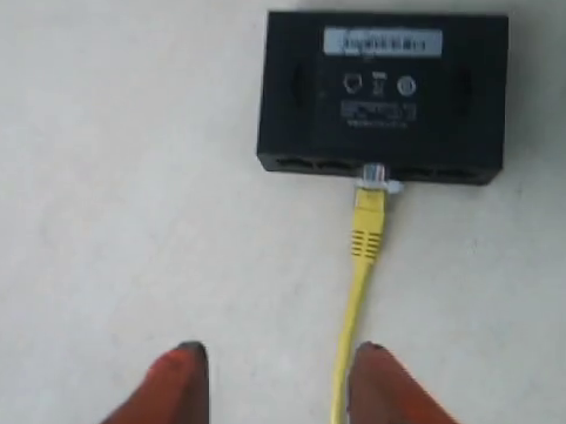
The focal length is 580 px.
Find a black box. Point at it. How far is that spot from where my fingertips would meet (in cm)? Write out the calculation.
Where the fingertips would meet: pixel (285, 384), depth ~ 12.0 cm
Black box: pixel (395, 91), depth ~ 19.6 cm
Forward = object depth - fingertip depth = 19.6 - 12.0 = 7.6 cm
Right of the fingertips ~ 3.8 cm
Down from the fingertips ~ -7.9 cm
Total distance = sqrt(forward**2 + right**2 + down**2) = sqrt(7.6**2 + 3.8**2 + (-7.9)**2) = 11.6 cm
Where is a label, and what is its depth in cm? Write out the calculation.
Position in the image: (343, 41)
Edge pixels: (323, 41), (441, 44)
Size in pixels = sqrt((441 - 323)**2 + (44 - 41)**2) = 118 px
Real size ~ 4.0 cm
Distance = focal length * real size / size in pixels = 580 * 4.0 / 118 = 19.7 cm
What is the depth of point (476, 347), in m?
0.204
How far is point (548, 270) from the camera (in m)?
0.204
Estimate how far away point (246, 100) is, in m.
0.227
